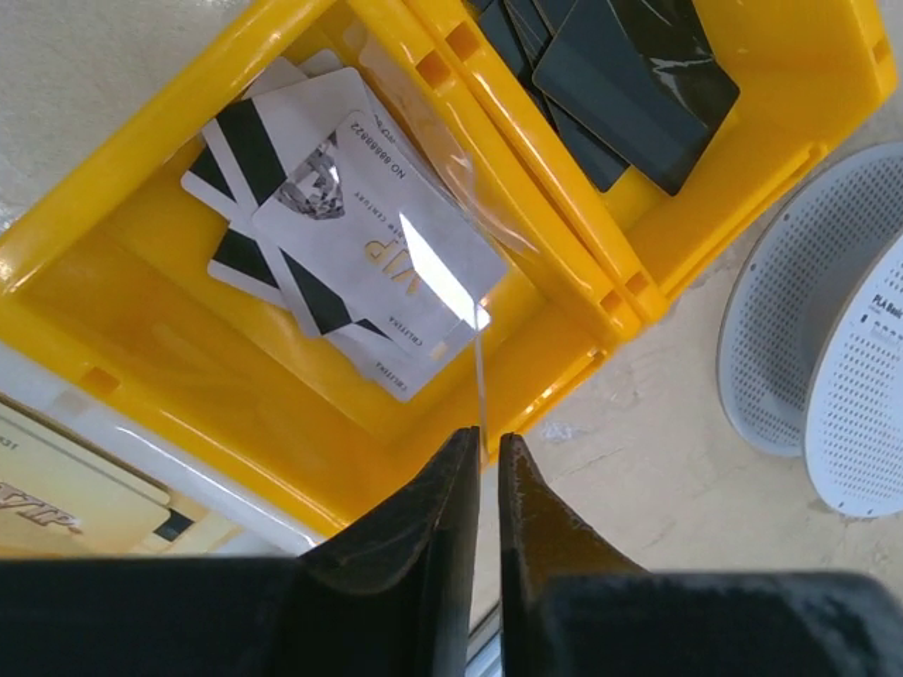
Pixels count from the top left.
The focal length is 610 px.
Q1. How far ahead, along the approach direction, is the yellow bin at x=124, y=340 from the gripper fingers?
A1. around 2.7 centimetres

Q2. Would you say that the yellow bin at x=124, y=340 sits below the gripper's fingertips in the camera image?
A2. no

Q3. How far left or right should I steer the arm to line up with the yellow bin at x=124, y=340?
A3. left 9.8 centimetres

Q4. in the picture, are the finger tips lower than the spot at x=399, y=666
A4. no

